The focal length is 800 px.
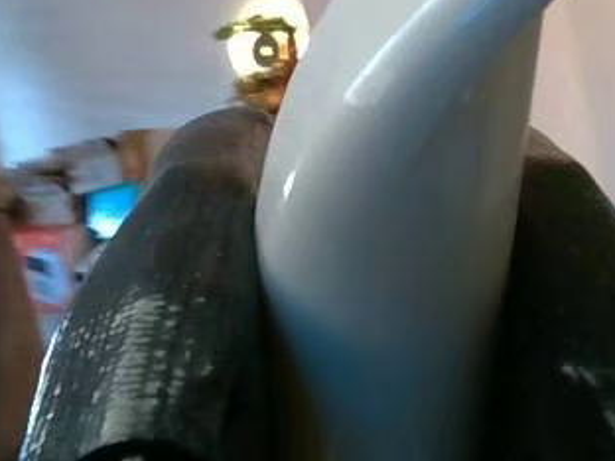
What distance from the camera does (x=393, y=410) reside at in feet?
0.215

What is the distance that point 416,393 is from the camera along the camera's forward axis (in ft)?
0.213

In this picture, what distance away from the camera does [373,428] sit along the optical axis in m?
0.066

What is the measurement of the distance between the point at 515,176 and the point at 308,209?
0.052ft

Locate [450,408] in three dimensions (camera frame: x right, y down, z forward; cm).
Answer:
(1.1, 1.4, 6.7)

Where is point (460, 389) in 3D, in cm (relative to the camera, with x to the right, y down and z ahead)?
(1.2, 1.2, 6.6)

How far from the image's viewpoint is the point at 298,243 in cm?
6.0

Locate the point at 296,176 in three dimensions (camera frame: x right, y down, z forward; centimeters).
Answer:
(-0.1, -0.4, 5.9)

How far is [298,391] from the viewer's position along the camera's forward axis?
6.5cm

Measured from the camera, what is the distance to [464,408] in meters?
0.067

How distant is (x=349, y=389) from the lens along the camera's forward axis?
2.53 inches

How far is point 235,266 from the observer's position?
0.206ft

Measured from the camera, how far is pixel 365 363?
0.063 meters
